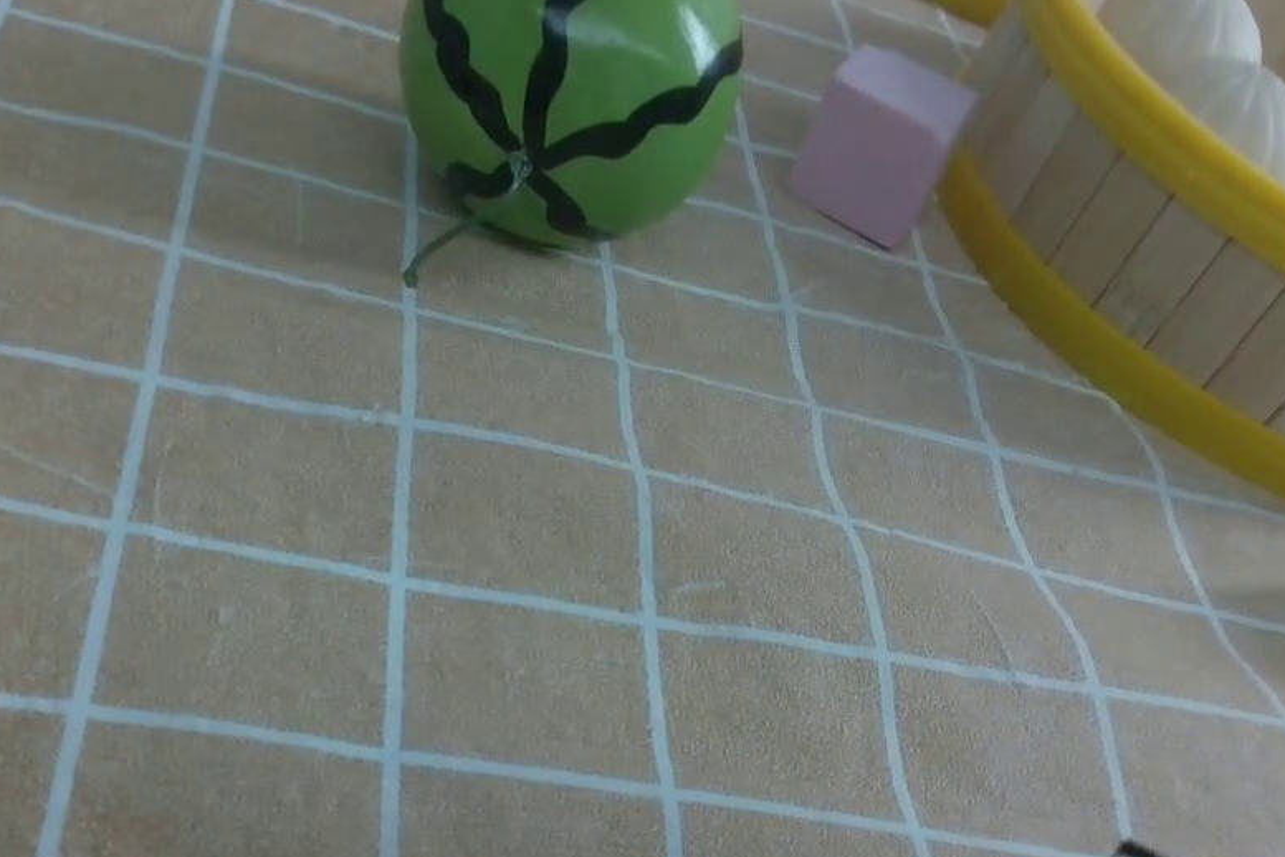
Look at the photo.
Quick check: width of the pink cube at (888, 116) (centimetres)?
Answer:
3.7
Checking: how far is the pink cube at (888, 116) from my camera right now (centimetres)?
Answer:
38.8
